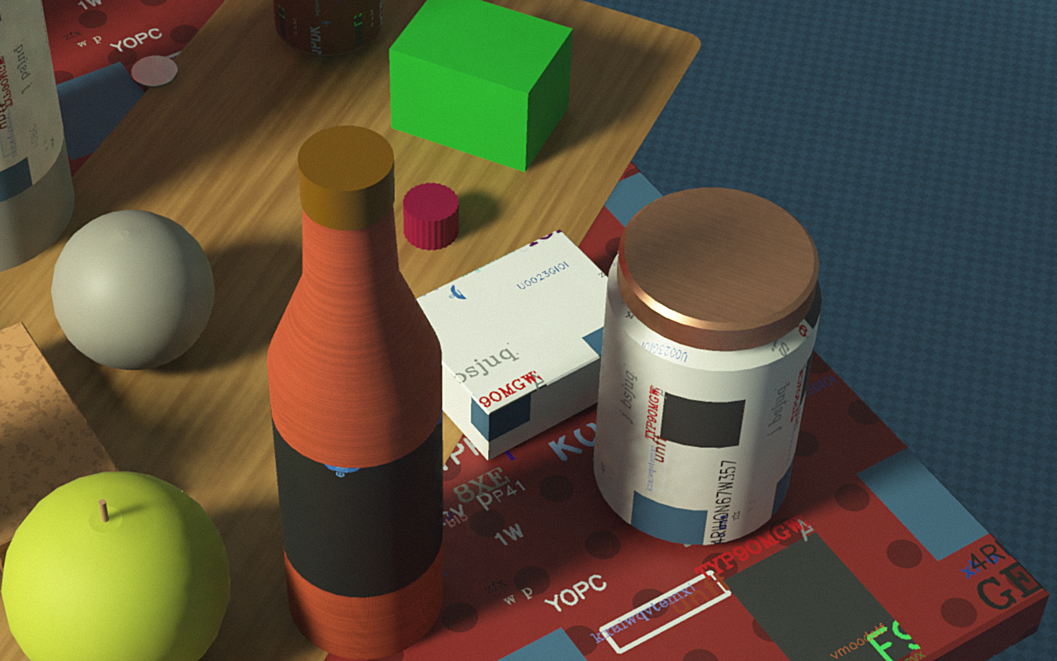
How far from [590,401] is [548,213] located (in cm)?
11.7

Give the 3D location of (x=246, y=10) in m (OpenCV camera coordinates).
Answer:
(-0.140, -0.159, 1.096)

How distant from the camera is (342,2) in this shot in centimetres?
104.5

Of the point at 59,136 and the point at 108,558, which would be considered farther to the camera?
the point at 59,136

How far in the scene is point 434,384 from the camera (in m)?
0.75

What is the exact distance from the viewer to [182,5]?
109.8cm

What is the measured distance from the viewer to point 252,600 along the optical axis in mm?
854

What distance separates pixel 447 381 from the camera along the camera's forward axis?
904mm

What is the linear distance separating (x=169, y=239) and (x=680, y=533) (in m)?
0.24

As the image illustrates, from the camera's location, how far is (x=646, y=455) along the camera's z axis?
841 mm

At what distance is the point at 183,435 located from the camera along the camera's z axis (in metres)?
0.91

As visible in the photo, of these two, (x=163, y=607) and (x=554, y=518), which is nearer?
(x=163, y=607)

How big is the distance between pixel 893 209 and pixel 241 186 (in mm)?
1176

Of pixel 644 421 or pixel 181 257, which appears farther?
pixel 181 257

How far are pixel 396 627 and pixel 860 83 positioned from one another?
58.03 inches

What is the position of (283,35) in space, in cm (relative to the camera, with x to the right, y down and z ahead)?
(-11.9, -14.3, 107.1)

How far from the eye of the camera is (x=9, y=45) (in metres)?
0.89
